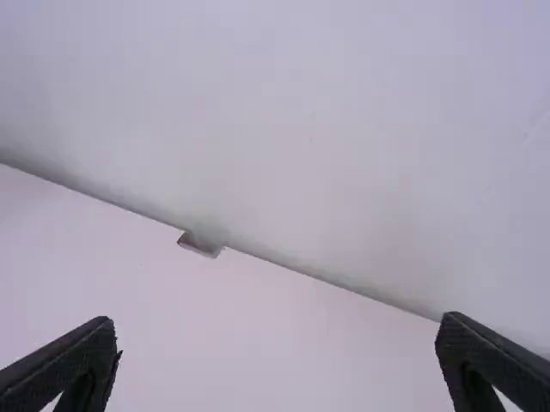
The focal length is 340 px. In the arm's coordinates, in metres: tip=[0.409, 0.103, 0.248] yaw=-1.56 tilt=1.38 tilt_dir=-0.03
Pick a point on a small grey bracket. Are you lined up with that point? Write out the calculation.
Small grey bracket: pixel (187, 240)
Going straight down, the gripper lands: below the picture
Gap right in the picture: about -0.088 m
Gap up in the picture: about 0.325 m
Picture right, in the arm's axes = (cos(yaw), sin(yaw)) = (cos(-1.56), sin(-1.56)) = (0.011, -1.000)
Picture up, in the arm's axes = (-sin(yaw), cos(yaw)) = (1.000, 0.011)
Move = gap right * picture right + gap up * picture up = -0.088 * (0.011, -1.000) + 0.325 * (1.000, 0.011) = (0.324, 0.092) m
Target = tip + move = (0.409, 0.103) + (0.324, 0.092) = (0.733, 0.195) m
Length of the move = sqrt(0.324^2 + 0.092^2) = 0.337 m
Lined up (within 0.02 m)? 0.337 >= 0.02, so no
